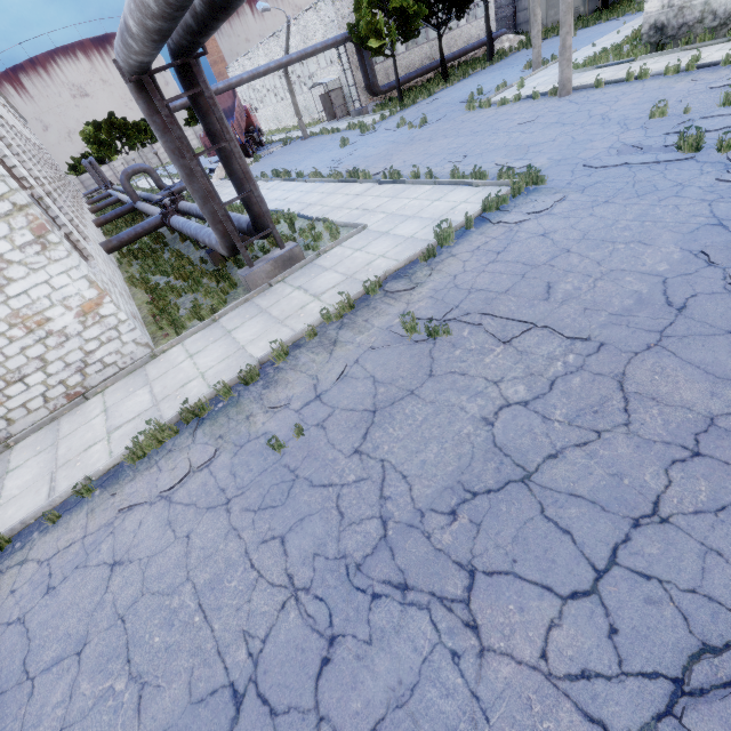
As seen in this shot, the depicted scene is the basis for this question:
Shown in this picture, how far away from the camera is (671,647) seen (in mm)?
2629

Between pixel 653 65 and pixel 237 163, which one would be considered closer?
pixel 237 163

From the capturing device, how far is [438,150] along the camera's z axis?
1486cm

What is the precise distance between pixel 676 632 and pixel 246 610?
3717 mm

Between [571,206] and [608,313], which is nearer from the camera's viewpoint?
[608,313]

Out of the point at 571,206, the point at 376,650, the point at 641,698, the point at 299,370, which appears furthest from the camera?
the point at 571,206

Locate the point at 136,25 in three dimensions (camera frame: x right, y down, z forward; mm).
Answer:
(-3179, -4717, 5074)

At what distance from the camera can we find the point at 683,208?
21.4 ft

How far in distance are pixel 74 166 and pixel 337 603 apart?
91.6 m

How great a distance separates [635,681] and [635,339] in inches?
146

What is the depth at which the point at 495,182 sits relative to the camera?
10.0 meters

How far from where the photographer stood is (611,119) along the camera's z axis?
11.1 metres

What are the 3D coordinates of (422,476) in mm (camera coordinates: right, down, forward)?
(658, 1296, 4254)

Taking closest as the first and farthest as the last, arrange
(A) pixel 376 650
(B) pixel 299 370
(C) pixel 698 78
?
(A) pixel 376 650 → (B) pixel 299 370 → (C) pixel 698 78

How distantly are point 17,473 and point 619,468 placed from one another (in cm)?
987

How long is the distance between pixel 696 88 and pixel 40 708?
1881 cm

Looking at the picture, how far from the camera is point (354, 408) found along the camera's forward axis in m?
5.43

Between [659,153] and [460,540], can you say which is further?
[659,153]

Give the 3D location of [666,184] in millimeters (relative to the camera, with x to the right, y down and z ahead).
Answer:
(6025, -3624, 7316)

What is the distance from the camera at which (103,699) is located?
3568 millimetres

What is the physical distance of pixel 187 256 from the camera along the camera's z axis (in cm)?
1369

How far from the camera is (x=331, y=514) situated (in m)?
4.26

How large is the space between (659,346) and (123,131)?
8994cm
